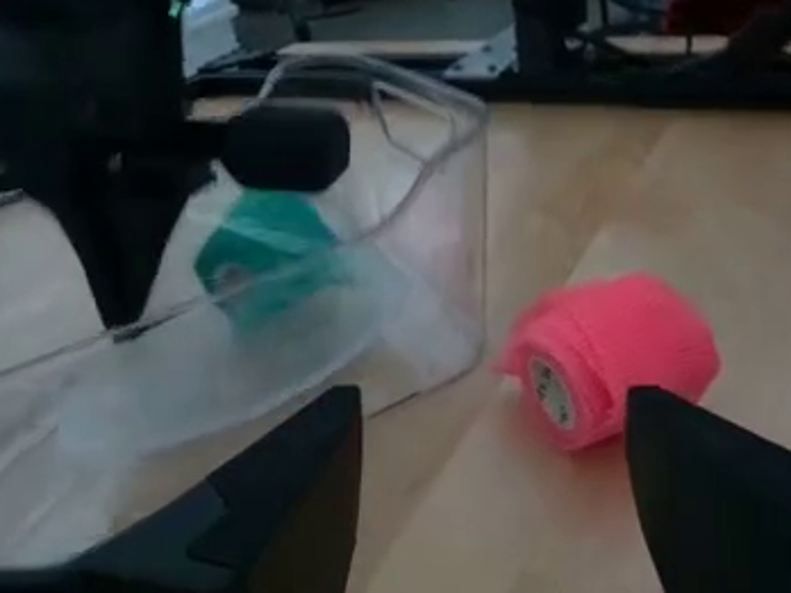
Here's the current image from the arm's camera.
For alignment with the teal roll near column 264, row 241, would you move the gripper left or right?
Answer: left
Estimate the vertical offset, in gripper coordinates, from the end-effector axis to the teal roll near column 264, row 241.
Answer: Move the gripper 34 millimeters down.
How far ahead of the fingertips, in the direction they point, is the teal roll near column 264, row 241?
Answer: Around 220 millimeters forward.
